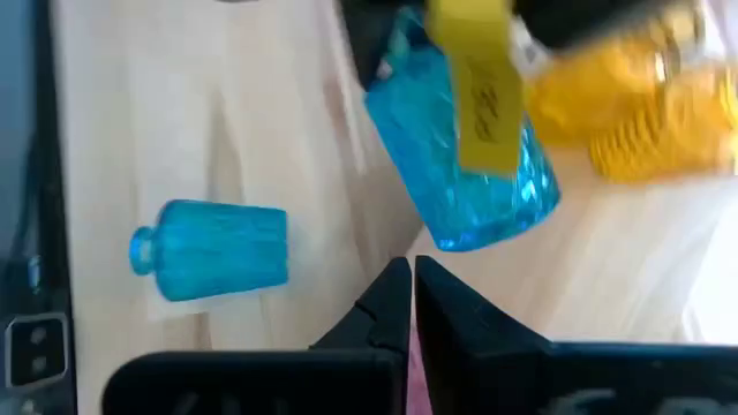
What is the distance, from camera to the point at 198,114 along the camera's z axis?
0.313 metres

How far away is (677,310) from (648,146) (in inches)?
5.24

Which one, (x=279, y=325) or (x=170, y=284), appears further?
(x=279, y=325)

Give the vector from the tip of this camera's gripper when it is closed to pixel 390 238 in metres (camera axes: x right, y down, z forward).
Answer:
(0.001, 0.007, 0.201)

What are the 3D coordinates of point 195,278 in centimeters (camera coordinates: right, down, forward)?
(-11.5, 4.5, 23.6)

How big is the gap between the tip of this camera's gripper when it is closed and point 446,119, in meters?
0.075

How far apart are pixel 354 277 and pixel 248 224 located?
95 millimetres

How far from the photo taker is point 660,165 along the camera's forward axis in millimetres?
245

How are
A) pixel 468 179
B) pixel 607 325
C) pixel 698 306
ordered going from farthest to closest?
1. pixel 698 306
2. pixel 607 325
3. pixel 468 179

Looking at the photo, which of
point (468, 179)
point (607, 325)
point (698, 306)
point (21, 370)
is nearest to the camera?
point (468, 179)

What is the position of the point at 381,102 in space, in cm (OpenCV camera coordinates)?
(0.2, -4.5, 16.2)

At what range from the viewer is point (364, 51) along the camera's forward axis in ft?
0.527

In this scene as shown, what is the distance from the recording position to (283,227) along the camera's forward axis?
0.266 meters

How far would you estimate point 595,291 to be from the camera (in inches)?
10.81

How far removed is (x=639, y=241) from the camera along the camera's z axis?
0.285m

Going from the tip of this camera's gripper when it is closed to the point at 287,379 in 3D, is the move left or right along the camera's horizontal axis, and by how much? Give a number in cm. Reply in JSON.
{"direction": "left", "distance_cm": 1.9}

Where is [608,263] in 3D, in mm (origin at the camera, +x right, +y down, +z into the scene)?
(174, 43, 280)

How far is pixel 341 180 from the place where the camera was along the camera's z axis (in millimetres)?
315

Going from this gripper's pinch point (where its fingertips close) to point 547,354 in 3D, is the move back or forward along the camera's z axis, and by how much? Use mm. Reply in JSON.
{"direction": "back", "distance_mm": 71}

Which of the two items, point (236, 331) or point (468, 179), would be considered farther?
point (236, 331)

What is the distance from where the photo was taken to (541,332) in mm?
265

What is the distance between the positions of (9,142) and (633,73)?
0.443 meters

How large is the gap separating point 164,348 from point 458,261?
0.227m

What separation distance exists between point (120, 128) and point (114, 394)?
0.336 meters

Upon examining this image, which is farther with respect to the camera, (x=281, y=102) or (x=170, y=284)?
(x=281, y=102)

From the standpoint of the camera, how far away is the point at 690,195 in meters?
0.297

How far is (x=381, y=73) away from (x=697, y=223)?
0.290 meters
